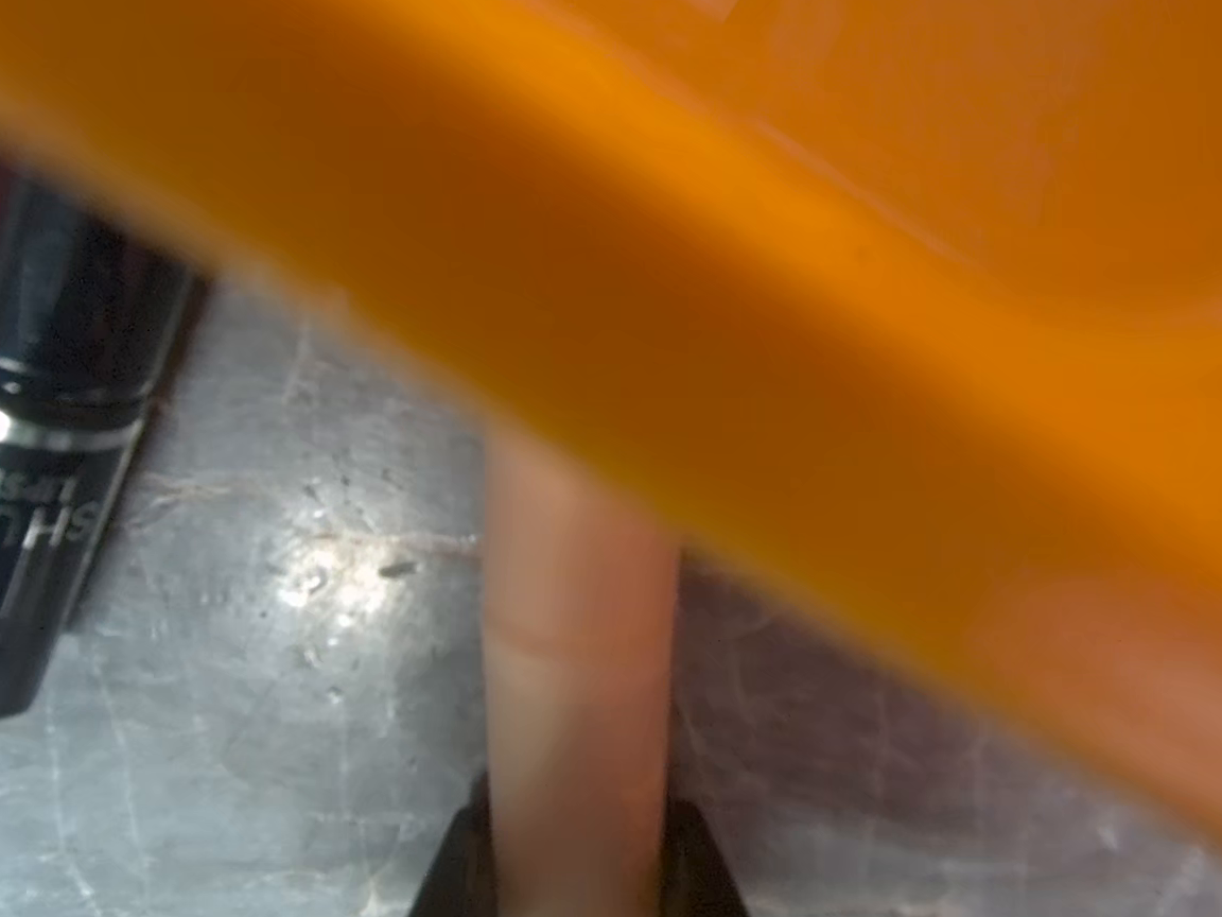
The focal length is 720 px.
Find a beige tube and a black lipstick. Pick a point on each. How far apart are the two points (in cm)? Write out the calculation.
Beige tube: pixel (569, 870), depth ≈ 7.8 cm
Black lipstick: pixel (52, 309), depth ≈ 6.5 cm
Difference in the image plane ≈ 7.2 cm
Depth difference = 7.8 − 6.5 = 1.3 cm
Total distance = √(difference in the image plane² + depth difference²) = √(7.2² + 1.3²) = 7.3 cm
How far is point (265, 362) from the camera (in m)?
0.082
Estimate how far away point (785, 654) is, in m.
0.089
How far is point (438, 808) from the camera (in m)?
0.097
